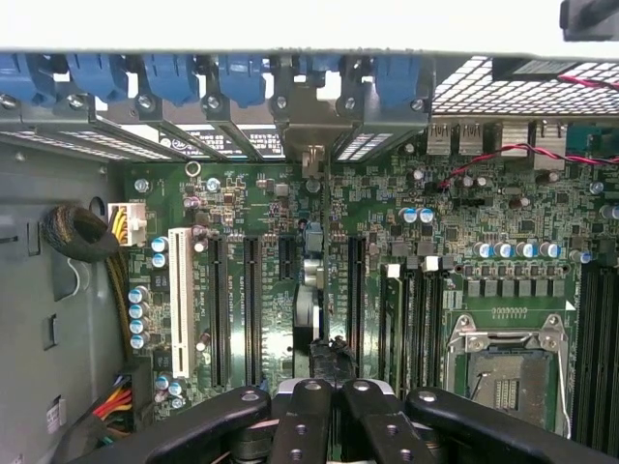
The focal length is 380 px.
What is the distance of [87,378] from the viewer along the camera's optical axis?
0.195m

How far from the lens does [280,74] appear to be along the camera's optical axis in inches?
4.36

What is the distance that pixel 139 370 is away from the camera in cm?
21.4

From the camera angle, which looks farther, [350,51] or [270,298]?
[270,298]

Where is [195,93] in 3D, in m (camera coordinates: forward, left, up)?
(0.106, 0.032, 0.040)

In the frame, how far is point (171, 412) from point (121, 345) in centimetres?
5.1

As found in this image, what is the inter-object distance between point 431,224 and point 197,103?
0.518ft

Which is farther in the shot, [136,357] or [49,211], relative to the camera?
[136,357]

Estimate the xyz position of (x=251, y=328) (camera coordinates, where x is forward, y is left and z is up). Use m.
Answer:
(0.229, 0.034, -0.055)

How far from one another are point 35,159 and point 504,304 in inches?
10.07

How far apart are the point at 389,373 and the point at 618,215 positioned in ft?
0.546

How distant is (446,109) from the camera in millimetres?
181

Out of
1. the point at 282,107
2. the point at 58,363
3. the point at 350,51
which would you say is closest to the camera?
the point at 350,51

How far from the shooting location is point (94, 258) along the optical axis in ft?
0.560

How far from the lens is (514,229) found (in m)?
0.228

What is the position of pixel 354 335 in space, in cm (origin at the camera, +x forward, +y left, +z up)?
(22.9, -2.8, -6.0)

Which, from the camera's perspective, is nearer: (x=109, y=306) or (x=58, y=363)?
(x=58, y=363)

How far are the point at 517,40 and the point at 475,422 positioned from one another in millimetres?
81

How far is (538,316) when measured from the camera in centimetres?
23.2

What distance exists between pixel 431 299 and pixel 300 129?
149 millimetres

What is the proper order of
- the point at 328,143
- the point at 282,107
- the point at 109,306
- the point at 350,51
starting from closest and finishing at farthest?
the point at 350,51
the point at 282,107
the point at 328,143
the point at 109,306

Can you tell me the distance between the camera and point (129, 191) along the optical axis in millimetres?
220

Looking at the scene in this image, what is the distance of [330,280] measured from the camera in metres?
0.227
